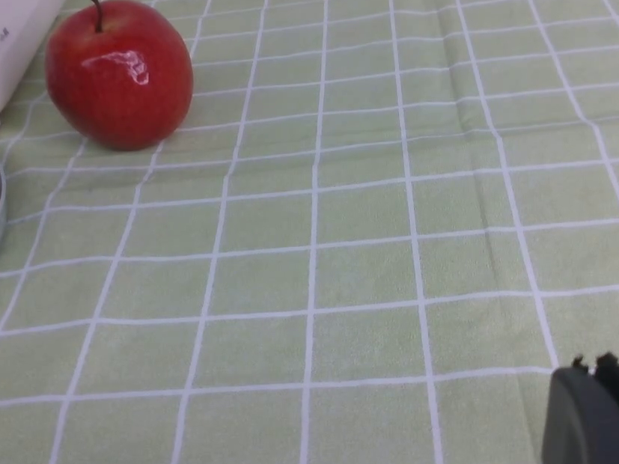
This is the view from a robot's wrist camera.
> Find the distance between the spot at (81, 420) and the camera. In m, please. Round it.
roughly 0.27 m
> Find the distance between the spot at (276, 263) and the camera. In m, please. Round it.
roughly 0.32 m
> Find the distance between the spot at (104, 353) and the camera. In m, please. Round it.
roughly 0.30 m
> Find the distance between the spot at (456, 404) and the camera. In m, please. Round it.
roughly 0.25 m
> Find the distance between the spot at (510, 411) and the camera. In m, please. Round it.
roughly 0.24 m
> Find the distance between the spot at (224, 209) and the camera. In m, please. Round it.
roughly 0.36 m
